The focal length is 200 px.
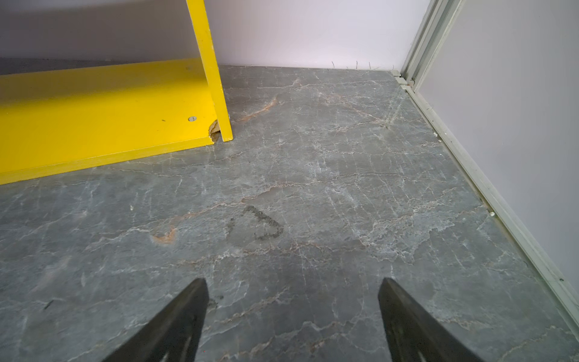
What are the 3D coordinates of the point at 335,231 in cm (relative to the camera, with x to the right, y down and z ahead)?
(3.8, 4.6, 17.5)

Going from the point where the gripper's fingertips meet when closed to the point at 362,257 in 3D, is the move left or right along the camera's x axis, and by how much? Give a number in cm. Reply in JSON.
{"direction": "right", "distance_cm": 5.8}

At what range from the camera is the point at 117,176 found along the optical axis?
0.649ft

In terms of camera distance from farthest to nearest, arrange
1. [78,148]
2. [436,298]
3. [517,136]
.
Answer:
1. [517,136]
2. [78,148]
3. [436,298]

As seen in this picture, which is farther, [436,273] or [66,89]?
[66,89]

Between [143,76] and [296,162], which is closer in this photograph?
[296,162]

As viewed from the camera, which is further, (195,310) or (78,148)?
(78,148)

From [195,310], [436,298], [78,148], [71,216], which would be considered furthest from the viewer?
[78,148]

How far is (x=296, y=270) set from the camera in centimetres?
15.5

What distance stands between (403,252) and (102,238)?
243mm

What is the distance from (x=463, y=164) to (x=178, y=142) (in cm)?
33.7

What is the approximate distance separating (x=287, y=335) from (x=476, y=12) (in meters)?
0.434

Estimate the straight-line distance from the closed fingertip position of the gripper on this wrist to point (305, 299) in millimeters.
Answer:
60

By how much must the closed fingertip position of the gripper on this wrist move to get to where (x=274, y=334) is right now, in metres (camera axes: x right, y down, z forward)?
(-0.010, 0.046, 0.037)

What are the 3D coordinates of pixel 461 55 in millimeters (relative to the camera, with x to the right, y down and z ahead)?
(251, -165, 299)

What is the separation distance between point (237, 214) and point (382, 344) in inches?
5.35

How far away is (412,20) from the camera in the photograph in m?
0.367

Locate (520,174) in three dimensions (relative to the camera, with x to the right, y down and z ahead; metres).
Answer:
(0.253, 0.000, 0.223)

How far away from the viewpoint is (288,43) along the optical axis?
0.369 m

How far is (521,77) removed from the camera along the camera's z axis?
0.231m

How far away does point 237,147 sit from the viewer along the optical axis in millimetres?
229

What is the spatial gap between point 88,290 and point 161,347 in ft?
0.418

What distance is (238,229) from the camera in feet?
0.564

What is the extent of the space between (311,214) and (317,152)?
0.075 metres

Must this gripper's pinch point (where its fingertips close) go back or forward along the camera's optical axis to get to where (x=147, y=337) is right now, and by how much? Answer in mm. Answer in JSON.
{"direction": "back", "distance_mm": 32}

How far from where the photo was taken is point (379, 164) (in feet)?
0.736

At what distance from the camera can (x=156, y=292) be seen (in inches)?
5.59
